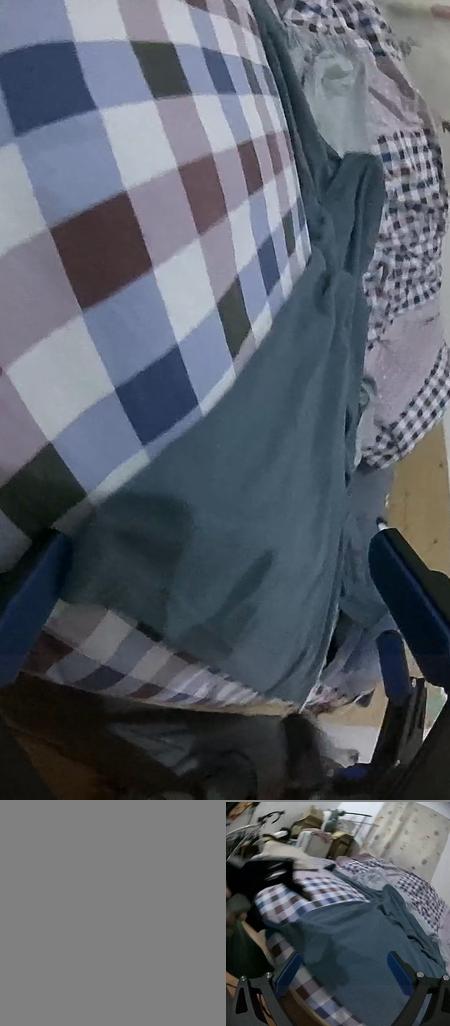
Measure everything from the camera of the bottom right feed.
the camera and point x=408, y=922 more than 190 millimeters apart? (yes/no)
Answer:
yes
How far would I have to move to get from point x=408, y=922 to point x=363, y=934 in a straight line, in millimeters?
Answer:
304 millimeters or so.
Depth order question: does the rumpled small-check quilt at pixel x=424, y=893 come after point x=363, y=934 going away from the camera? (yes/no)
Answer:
yes
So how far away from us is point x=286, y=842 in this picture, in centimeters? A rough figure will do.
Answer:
Roughly 126 centimeters from the viewpoint.
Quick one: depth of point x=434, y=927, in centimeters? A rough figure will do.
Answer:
The camera is 57 centimeters from point x=434, y=927.
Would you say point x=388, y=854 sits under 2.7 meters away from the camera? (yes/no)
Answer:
yes
